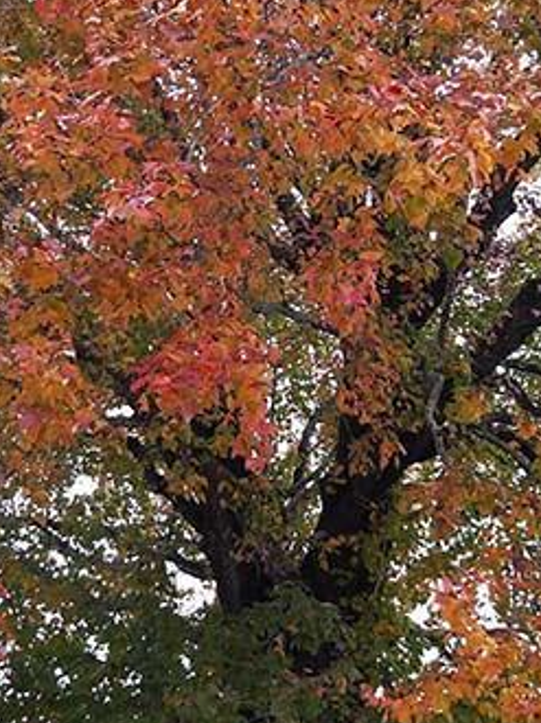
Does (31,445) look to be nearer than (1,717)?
Yes

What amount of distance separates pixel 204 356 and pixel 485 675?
2449mm

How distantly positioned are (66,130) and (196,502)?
3780 mm

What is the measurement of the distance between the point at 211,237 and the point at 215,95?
30.6 inches

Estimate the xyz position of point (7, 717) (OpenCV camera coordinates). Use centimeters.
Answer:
(-204, 274, 955)

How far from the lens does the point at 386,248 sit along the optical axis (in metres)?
8.06

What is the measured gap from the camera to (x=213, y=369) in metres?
5.90

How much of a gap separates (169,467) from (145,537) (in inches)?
51.0

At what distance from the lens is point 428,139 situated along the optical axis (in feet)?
19.1

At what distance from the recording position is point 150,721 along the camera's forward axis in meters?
8.50

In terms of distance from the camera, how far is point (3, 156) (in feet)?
21.5

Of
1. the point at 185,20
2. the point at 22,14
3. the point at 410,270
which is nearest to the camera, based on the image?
the point at 185,20

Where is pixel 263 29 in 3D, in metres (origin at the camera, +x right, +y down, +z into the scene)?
(-0.03, -1.74, 6.10)

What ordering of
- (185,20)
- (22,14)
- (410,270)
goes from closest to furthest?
(185,20) < (22,14) < (410,270)

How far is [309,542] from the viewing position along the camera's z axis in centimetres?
973

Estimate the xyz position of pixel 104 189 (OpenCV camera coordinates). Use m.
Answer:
(-0.98, -1.01, 6.93)

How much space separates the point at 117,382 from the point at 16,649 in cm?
280

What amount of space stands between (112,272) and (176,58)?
119 cm

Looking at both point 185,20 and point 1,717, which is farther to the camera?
point 1,717

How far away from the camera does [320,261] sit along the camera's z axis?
7.11m

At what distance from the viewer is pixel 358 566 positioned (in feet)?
31.2

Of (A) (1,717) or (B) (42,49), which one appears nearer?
(B) (42,49)

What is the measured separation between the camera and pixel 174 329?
7.14 metres
